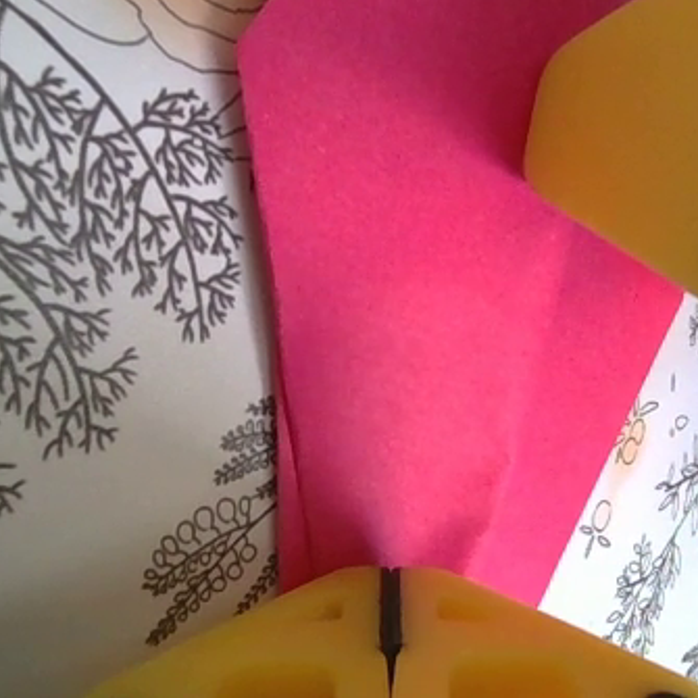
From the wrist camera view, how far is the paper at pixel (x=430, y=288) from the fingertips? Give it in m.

roughly 0.037 meters

